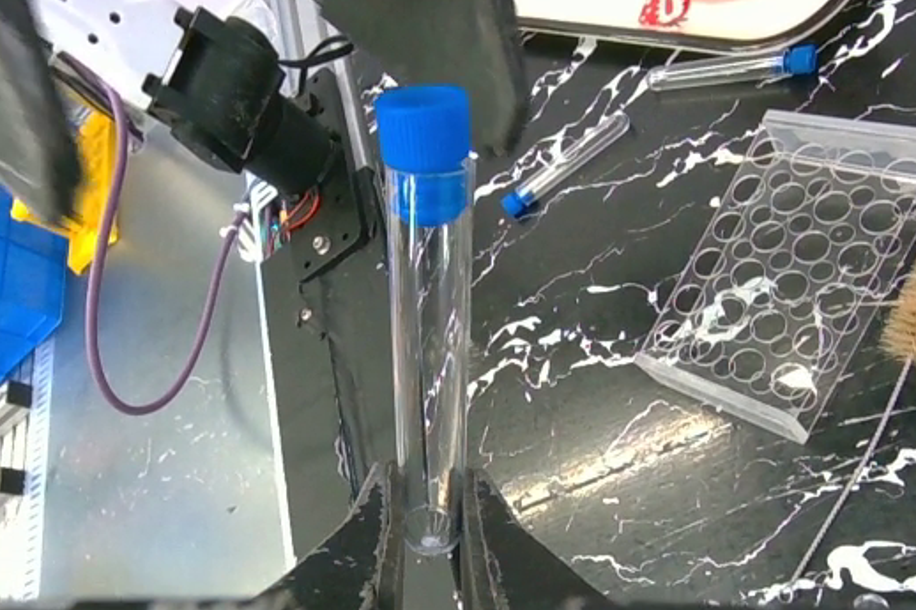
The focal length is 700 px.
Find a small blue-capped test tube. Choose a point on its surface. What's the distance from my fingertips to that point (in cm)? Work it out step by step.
Where the fingertips would meet: at (435, 481), depth: about 14.9 cm
Small blue-capped test tube: at (800, 61), depth: about 33.9 cm
Forward = object depth - fingertip depth = 33.9 - 14.9 = 19.0 cm
Right of the fingertips: about 17.8 cm
Down from the fingertips: about -18.3 cm
Total distance = sqrt(forward^2 + right^2 + down^2) = sqrt(19.0^2 + 17.8^2 + (-18.3)^2) = 31.8 cm
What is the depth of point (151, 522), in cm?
57.0
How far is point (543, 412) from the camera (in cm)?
38.2
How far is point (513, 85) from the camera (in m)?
0.119
